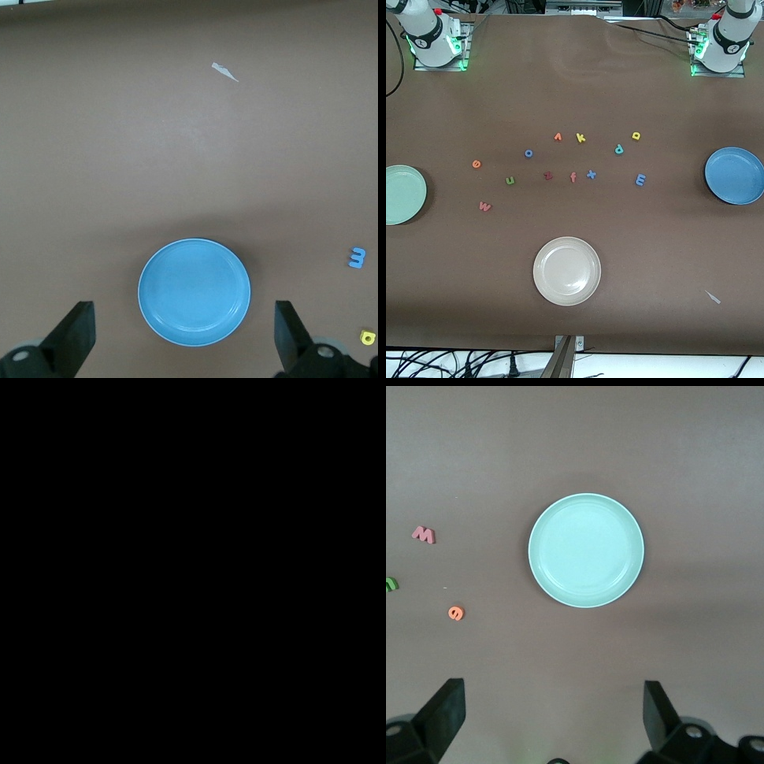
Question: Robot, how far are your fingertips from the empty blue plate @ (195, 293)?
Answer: 40.8 cm

